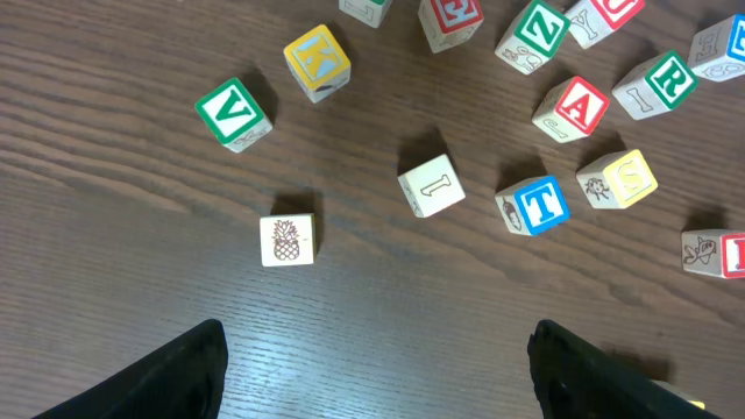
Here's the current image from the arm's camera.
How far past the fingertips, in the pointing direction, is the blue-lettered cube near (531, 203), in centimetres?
14.5
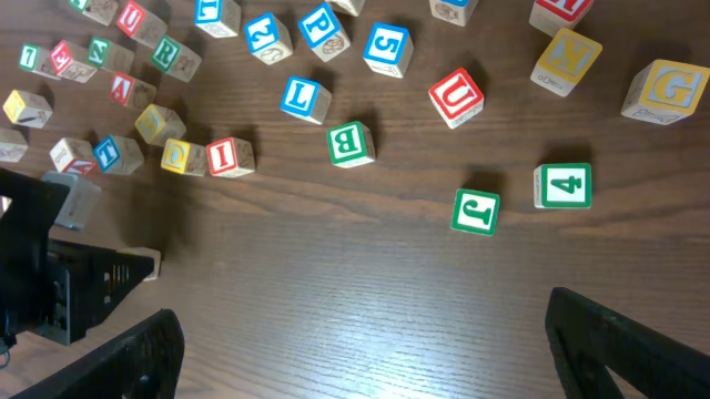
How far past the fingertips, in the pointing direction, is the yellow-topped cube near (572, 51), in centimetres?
19.0
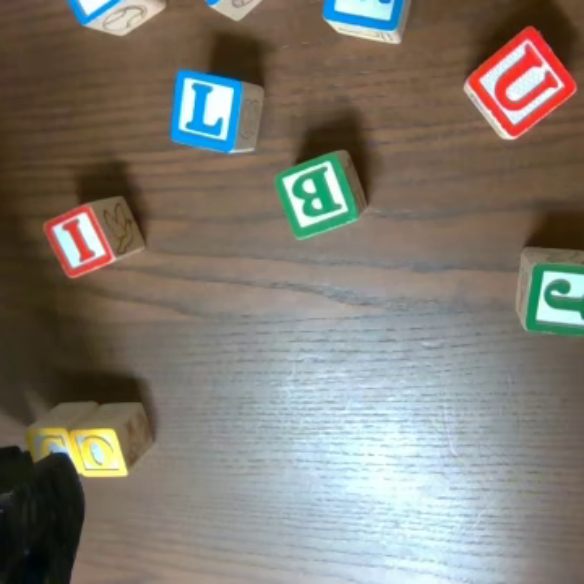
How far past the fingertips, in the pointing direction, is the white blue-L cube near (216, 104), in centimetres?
16.2
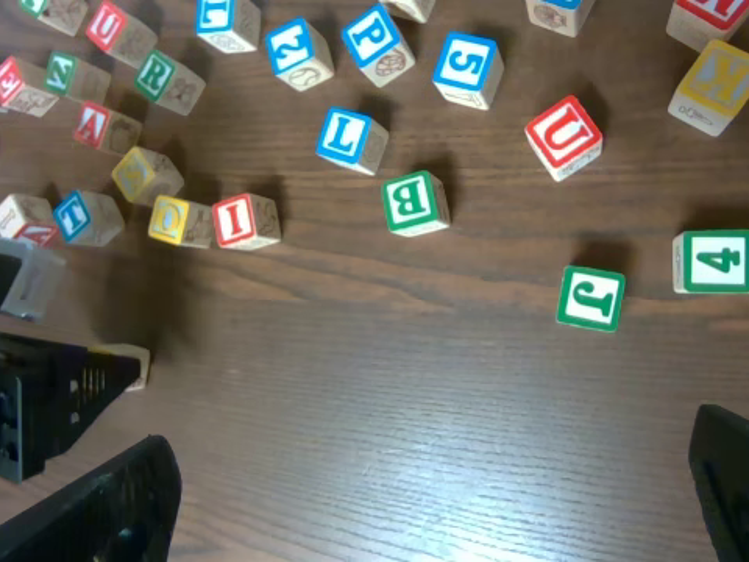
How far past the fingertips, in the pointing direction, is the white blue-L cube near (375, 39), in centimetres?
26.1
